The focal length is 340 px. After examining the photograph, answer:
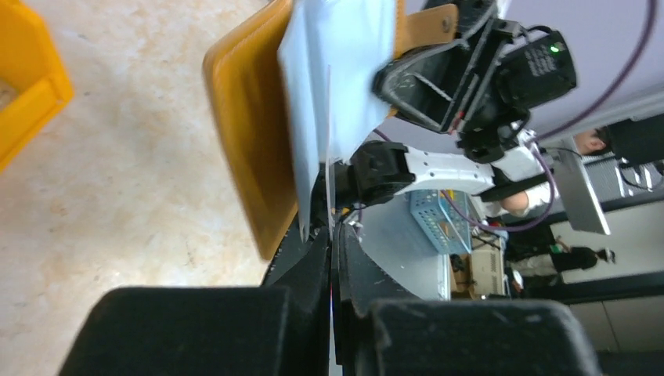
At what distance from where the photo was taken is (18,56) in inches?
9.15

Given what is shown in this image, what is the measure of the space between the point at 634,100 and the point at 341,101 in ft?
2.494

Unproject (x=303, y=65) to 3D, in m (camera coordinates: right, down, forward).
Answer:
(-0.014, -0.050, 0.138)

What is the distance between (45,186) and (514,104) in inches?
15.95

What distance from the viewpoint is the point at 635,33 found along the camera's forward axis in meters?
0.605

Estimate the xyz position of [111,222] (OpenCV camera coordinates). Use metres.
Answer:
(-0.196, 0.030, 0.290)

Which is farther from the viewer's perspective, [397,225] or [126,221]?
[397,225]

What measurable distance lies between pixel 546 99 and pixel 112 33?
16.94 inches

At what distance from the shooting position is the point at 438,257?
950 mm

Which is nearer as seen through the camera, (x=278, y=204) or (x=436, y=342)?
(x=436, y=342)

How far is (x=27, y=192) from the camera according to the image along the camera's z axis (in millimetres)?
249

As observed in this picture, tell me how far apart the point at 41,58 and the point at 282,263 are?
312 millimetres

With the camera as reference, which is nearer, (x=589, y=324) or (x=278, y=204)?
(x=278, y=204)

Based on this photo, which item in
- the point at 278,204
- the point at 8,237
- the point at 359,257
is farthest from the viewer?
the point at 8,237

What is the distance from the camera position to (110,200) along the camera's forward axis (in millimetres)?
295

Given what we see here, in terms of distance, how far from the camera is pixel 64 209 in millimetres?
265

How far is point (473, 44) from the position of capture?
246 mm

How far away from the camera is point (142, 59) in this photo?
0.363 metres

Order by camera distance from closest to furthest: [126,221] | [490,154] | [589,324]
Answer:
1. [126,221]
2. [490,154]
3. [589,324]

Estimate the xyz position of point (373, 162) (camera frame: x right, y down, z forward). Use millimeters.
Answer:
(50, -36, 483)

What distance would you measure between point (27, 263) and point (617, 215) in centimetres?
514.0

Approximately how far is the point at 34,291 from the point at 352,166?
37.9 cm

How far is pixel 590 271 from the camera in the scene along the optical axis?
151.47 inches
